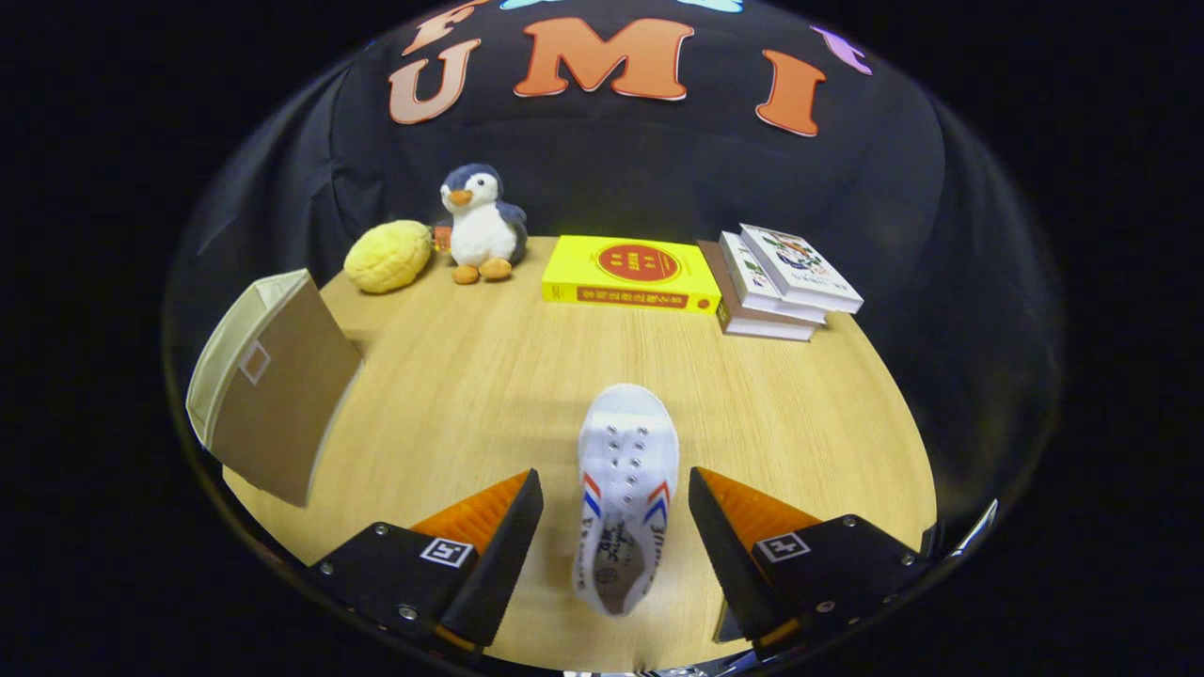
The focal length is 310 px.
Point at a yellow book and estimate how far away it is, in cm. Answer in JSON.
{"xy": [632, 273], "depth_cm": 43.1}
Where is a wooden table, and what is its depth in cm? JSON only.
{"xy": [470, 376], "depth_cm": 32.4}
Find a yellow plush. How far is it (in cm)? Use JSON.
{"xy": [388, 256], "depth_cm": 38.4}
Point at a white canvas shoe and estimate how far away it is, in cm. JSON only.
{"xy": [624, 489], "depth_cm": 20.6}
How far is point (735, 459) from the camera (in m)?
0.27
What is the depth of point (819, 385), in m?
0.35
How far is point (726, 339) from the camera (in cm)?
39.6
